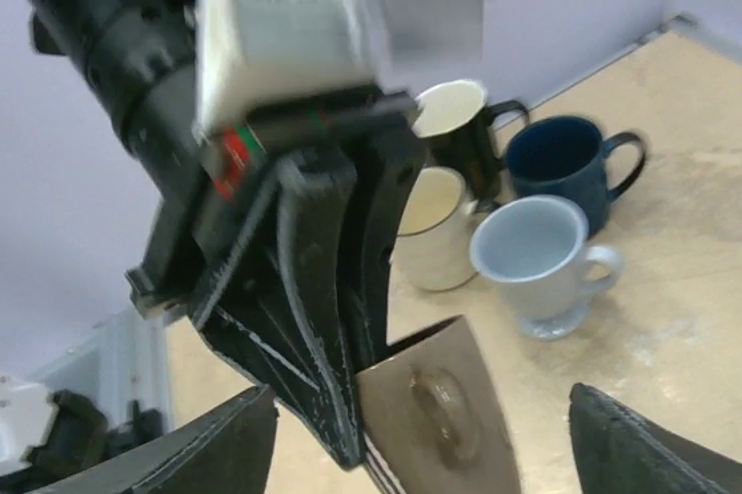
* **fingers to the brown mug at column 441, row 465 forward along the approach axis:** 0.026 m
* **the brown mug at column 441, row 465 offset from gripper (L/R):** Right: 0.007 m
